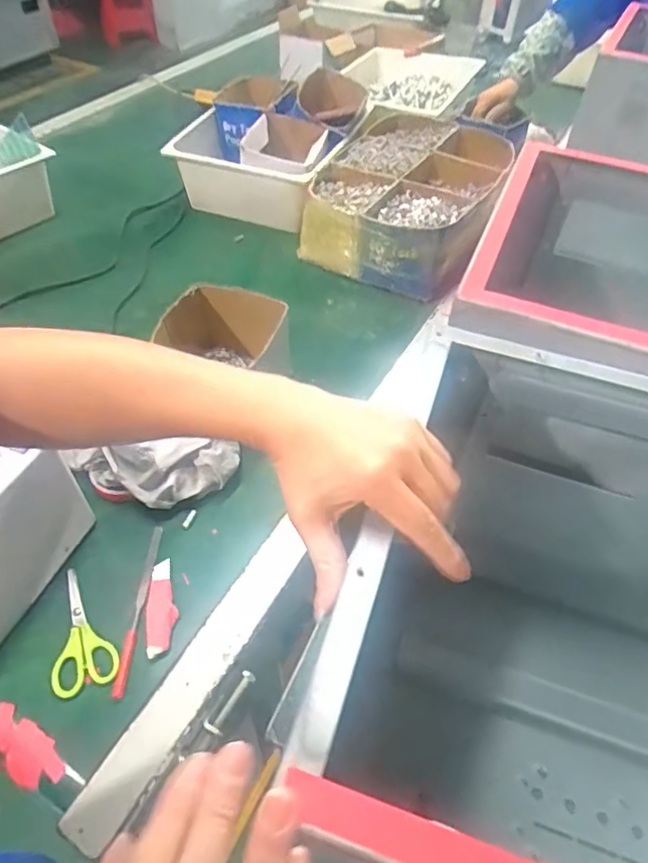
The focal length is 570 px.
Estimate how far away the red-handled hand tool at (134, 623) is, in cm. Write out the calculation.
Edge pixels: (158, 526), (116, 700)
Real size parallel to the image plane ~ 18.0 cm
Size in the image = sqrt((158 - 116)**2 + (700 - 526)**2) = 179 px
Depth = focal length * real size / size in the image = 570 * 18.0 / 179 = 57.3 cm
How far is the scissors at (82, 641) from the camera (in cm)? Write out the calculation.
Edge pixels: (74, 571), (54, 696)
Real size parallel to the image plane ~ 12.3 cm
Size in the image = sqrt((74 - 54)**2 + (696 - 571)**2) = 127 px
Depth = focal length * real size / size in the image = 570 * 12.3 / 127 = 55.2 cm
